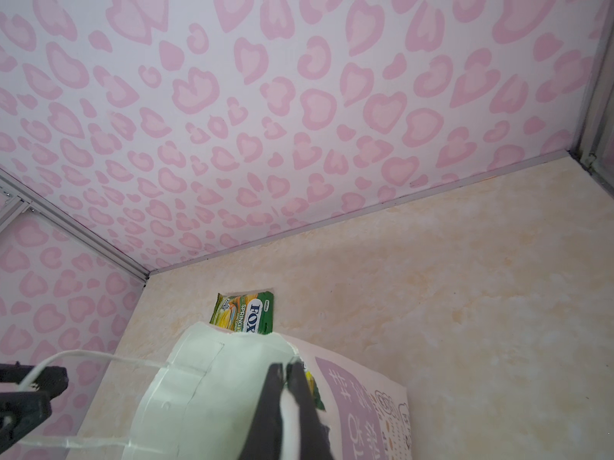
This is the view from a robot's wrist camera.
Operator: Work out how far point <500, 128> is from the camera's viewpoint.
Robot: 500 millimetres
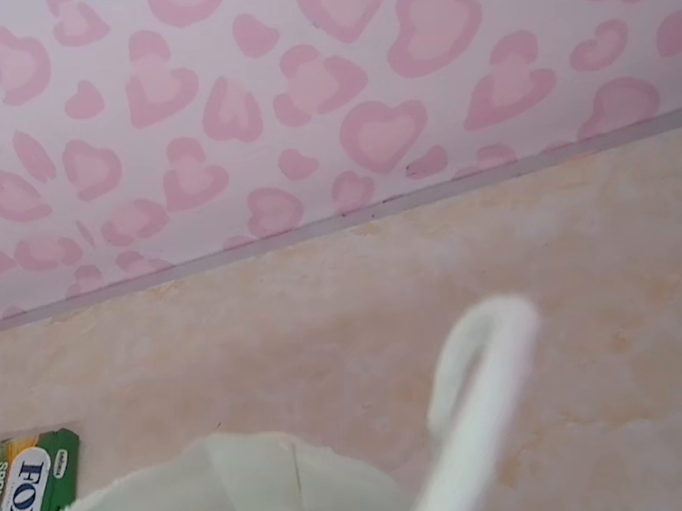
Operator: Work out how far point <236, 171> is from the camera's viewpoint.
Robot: 585 millimetres
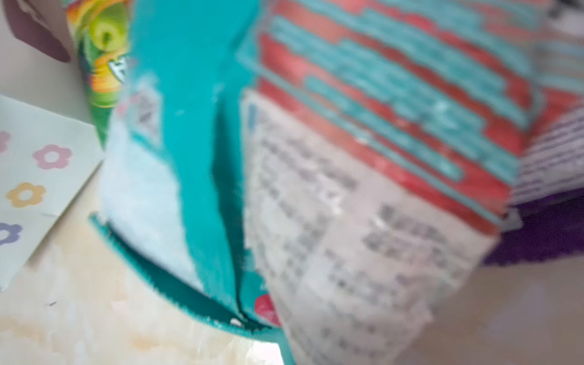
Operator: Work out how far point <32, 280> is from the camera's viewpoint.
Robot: 203 millimetres
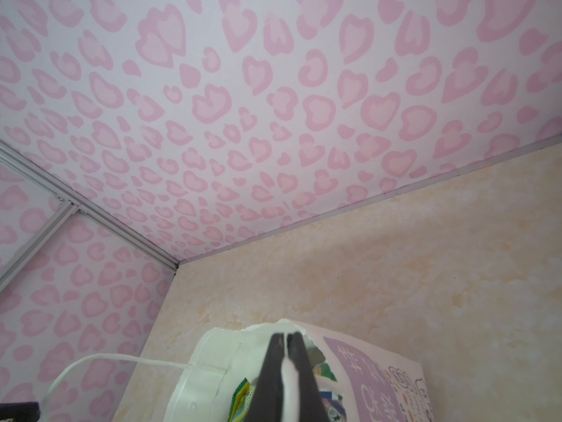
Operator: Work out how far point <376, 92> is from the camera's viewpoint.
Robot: 443 millimetres
